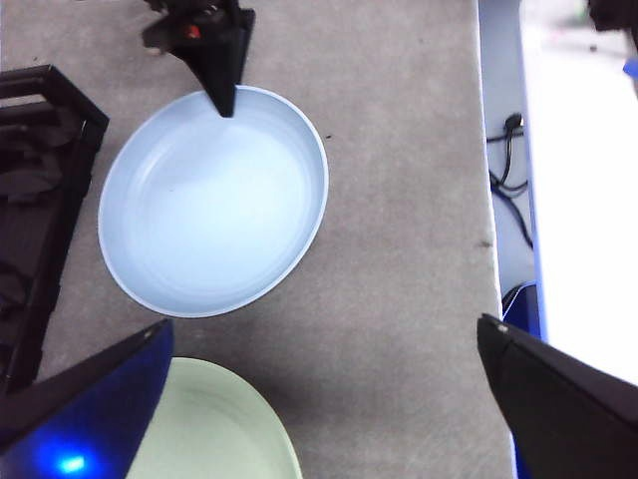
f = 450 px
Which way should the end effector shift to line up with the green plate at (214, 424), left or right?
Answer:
left
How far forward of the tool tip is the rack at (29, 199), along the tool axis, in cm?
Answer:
30.2 cm
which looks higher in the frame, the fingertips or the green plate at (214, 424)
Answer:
the fingertips
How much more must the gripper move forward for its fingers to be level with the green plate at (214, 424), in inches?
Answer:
5.5 in
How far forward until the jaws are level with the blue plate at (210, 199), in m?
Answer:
0.267 m
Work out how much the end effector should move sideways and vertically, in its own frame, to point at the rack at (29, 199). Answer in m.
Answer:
left: 0.282 m; down: 0.043 m
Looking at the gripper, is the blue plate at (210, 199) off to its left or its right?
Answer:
left
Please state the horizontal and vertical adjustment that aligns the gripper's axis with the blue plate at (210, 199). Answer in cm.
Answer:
left: 10.1 cm; down: 3.3 cm
